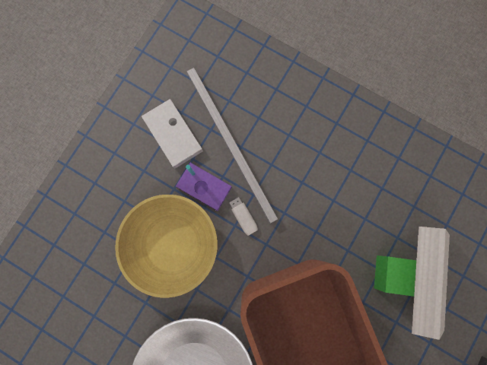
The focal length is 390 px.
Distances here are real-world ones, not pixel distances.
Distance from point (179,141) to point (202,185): 6.3 cm
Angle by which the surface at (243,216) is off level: 1 deg
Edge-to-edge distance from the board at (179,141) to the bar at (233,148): 3.1 cm
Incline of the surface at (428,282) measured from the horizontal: 30 deg
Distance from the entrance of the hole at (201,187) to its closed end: 0.5 cm
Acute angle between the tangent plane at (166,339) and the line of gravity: 58 deg
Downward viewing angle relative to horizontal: 81 deg
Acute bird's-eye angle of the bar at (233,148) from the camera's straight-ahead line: 27 deg
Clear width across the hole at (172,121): 1.1 cm
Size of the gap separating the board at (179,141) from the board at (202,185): 0.6 cm
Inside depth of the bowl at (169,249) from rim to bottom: 3.5 cm
